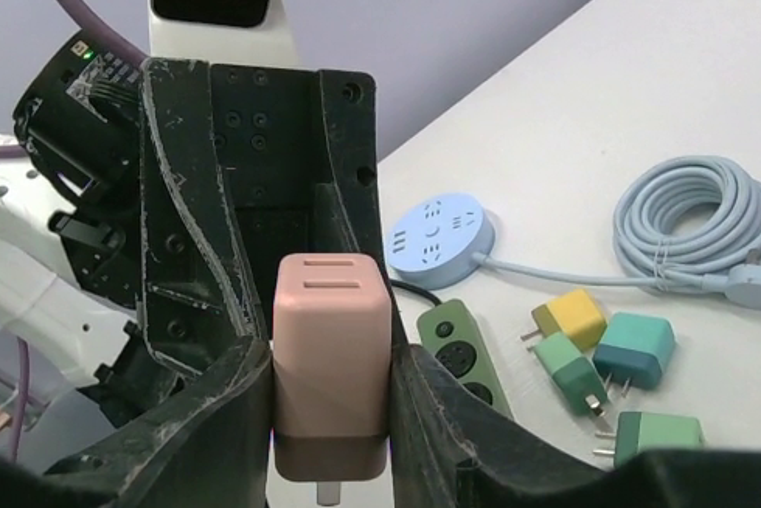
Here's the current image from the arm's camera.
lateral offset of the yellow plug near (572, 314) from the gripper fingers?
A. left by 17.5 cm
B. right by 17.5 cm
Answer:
B. right by 17.5 cm
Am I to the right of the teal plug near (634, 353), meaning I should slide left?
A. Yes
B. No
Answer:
B. No
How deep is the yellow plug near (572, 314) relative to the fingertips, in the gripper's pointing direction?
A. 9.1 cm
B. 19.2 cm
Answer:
B. 19.2 cm
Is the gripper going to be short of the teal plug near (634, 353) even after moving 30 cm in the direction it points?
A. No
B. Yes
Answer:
A. No
